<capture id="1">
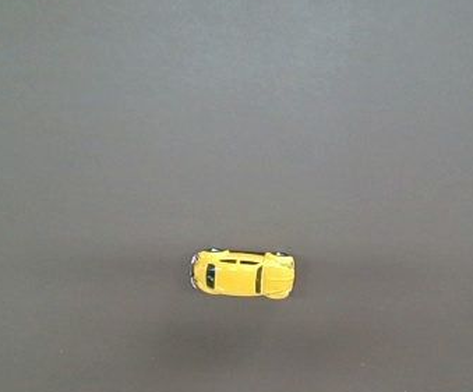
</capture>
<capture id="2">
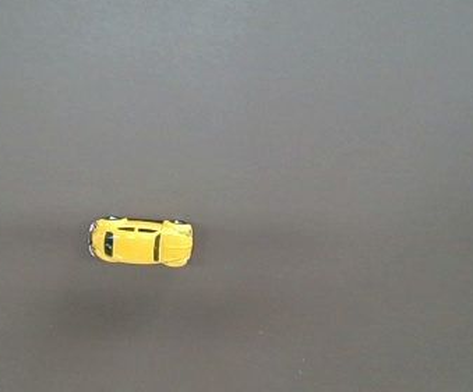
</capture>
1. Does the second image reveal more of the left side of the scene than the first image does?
No.
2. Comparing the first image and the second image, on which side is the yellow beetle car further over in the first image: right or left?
Right.
